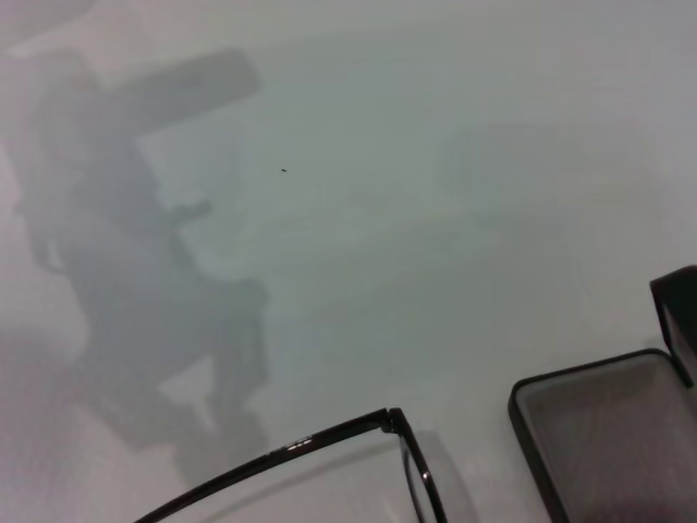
closer: the surface at (276, 21) or the surface at (277, 348) = surface at (277, 348)
the case at (609, 435) depth from viewpoint (cm) = 24
the surface at (323, 53) distance from lens (cm) = 37
